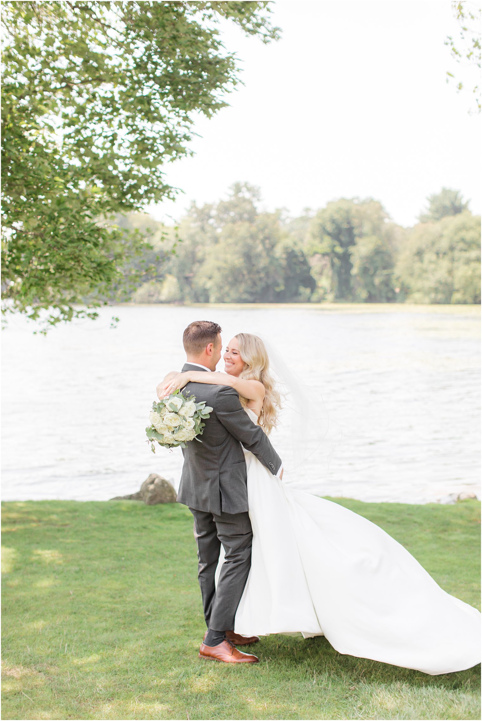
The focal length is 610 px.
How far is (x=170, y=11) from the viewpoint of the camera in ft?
22.5

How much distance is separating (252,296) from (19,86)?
53.1 metres

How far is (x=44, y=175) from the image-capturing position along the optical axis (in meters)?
6.32

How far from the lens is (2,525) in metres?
8.10

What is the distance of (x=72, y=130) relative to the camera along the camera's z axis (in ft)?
23.1

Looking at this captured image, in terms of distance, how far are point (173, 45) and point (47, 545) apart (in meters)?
5.92

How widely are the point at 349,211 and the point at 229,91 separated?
61.8 m

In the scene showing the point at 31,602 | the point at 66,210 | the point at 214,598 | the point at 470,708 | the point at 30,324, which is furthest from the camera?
the point at 30,324

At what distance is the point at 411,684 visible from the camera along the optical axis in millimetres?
3807

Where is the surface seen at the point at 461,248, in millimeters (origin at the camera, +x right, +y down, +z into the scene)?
(21193, -10741, 58781)

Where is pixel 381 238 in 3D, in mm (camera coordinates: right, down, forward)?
(14755, -12900, 64562)

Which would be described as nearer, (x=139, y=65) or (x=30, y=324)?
(x=139, y=65)

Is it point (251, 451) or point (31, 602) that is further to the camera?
point (31, 602)

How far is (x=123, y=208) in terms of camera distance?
7.53 meters

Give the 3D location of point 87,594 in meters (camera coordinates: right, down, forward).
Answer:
(-1.41, 2.16, 5.64)

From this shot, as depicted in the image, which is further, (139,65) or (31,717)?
(139,65)

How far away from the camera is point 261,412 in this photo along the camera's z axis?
4.32 m

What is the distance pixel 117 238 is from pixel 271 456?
475cm

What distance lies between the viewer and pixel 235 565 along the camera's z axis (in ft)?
13.3

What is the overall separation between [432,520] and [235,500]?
516 cm

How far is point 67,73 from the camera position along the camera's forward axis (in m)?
7.06

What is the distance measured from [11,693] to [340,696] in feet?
6.70

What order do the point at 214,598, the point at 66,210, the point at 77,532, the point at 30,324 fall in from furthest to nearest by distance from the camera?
the point at 30,324, the point at 77,532, the point at 66,210, the point at 214,598
